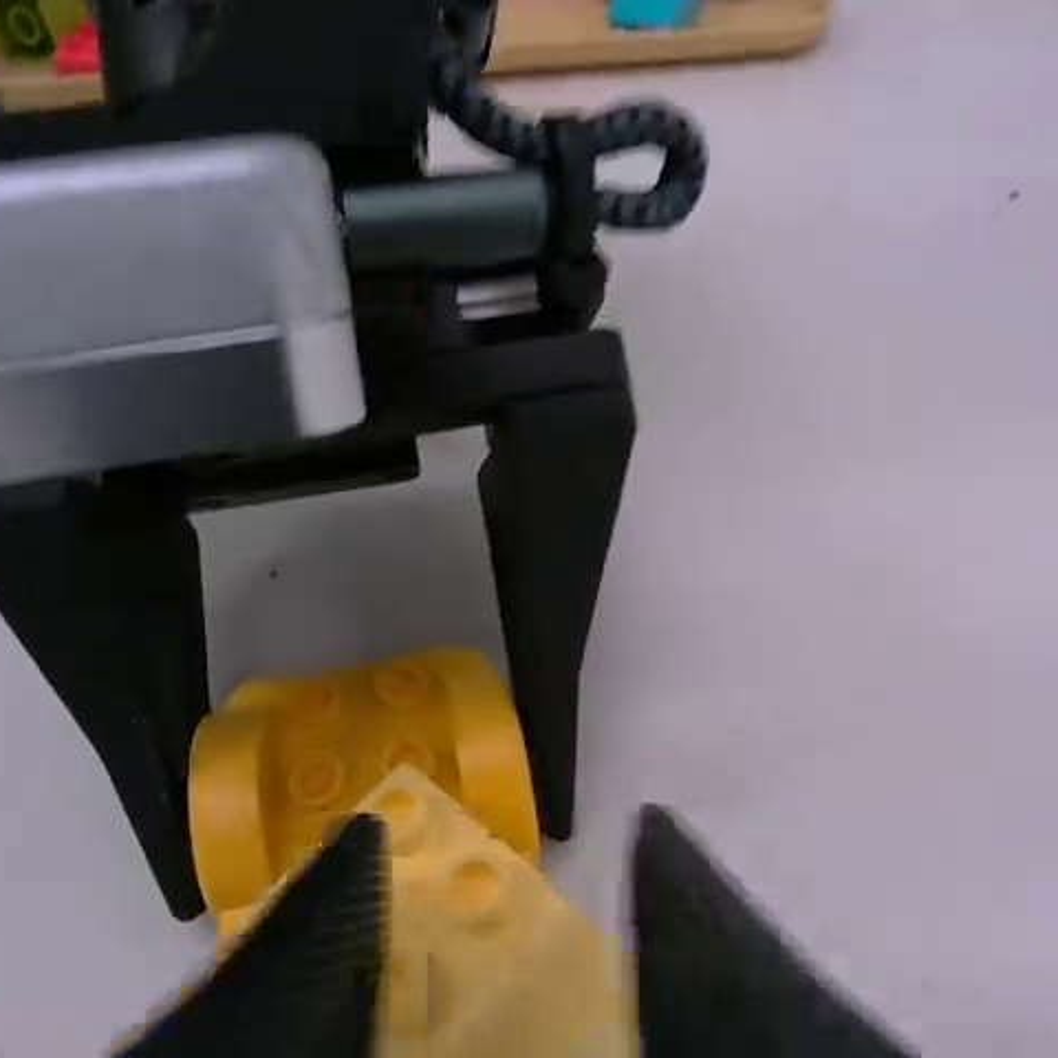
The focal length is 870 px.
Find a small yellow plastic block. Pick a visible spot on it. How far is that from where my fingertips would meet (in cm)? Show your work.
Where the fingertips would meet: pixel (507, 856), depth ~ 9.5 cm
Small yellow plastic block: pixel (294, 750), depth ~ 15.2 cm
Ahead = object depth - fingertip depth = 15.2 - 9.5 = 5.7 cm
Right of the fingertips ~ -3.7 cm
Down from the fingertips ~ 0.2 cm
Distance = sqrt(ahead**2 + right**2 + down**2) = sqrt(5.7**2 + (-3.7)**2 + 0.2**2) = 6.8 cm
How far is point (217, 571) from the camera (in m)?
0.207
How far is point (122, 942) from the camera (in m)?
0.155
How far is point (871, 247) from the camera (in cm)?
28.4
